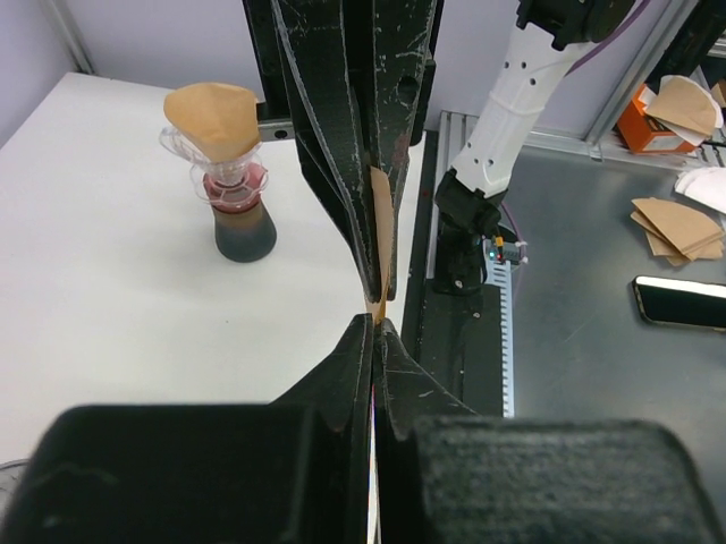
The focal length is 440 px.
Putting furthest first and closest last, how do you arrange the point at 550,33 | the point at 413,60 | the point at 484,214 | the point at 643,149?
the point at 643,149 → the point at 484,214 → the point at 550,33 → the point at 413,60

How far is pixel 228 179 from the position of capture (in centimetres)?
53.4

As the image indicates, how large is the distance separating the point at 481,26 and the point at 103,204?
67.7 centimetres

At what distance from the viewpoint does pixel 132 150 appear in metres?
0.758

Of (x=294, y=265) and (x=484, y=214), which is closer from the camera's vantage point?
(x=484, y=214)

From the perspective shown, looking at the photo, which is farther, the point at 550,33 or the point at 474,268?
the point at 474,268

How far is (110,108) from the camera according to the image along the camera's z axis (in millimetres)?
808

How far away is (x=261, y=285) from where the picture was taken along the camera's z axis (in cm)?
63.8

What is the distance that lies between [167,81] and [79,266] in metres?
0.472

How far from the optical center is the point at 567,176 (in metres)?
0.809

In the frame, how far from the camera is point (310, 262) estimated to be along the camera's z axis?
666 millimetres

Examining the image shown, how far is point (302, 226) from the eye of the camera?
2.297 feet

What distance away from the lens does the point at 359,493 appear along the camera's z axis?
0.211ft

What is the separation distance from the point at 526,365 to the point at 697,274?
354 mm

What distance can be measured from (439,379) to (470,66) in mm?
557

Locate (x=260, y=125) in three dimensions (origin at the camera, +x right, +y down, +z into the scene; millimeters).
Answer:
(-50, -68, 203)

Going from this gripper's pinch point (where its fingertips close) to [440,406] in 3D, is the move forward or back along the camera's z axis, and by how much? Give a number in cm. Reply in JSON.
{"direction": "back", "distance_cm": 7.1}

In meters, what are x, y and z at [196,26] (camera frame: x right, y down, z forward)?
(-0.313, -0.448, 0.798)

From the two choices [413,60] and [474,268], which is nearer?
[413,60]

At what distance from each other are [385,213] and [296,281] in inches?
19.46

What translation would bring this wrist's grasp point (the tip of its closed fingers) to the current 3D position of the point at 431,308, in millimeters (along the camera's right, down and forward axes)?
(89, 33, 487)

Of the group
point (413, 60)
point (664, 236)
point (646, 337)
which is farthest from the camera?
point (664, 236)

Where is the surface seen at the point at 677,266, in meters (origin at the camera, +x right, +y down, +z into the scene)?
(0.504, -0.009, 0.715)

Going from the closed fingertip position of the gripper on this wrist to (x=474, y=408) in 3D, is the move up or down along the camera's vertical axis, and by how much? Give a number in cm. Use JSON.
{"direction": "down", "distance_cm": 15.4}

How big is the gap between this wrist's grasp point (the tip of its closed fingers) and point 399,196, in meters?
0.054

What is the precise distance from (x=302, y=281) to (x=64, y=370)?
321mm

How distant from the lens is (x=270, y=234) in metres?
0.659
